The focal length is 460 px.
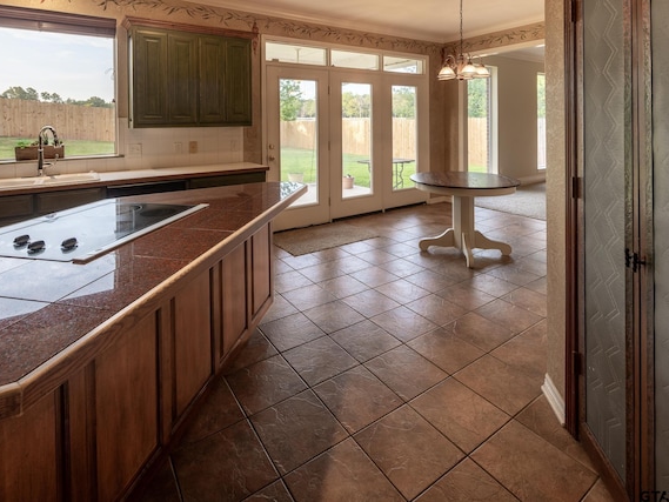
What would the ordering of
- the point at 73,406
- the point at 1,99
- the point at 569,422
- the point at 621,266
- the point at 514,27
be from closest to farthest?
1. the point at 73,406
2. the point at 621,266
3. the point at 569,422
4. the point at 1,99
5. the point at 514,27

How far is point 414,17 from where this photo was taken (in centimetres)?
575

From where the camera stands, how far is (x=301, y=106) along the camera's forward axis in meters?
5.69

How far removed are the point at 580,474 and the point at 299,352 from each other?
145cm

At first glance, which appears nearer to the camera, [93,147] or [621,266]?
[621,266]

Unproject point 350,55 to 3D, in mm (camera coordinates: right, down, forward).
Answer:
(215, -2585, 6063)

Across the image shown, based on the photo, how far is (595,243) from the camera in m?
1.59

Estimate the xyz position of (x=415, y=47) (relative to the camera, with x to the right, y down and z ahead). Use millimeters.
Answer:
(1186, -2984, 6742)

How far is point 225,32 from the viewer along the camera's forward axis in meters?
4.60

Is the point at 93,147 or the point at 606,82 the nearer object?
the point at 606,82

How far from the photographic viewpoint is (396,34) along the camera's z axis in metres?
6.43

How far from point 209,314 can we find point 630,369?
154cm

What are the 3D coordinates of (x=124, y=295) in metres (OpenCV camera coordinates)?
(-0.50, 0.11, 1.07)

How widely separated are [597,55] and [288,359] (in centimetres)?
194

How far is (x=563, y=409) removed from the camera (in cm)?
194

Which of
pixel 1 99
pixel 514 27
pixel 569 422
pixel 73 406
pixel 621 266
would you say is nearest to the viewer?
pixel 73 406

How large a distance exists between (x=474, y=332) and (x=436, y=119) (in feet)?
16.7

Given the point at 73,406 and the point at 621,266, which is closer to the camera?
the point at 73,406

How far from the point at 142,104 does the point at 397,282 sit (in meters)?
2.82

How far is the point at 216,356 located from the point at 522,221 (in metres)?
5.11

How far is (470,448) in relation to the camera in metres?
1.80

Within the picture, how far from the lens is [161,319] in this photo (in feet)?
5.07

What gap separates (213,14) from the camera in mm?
4783
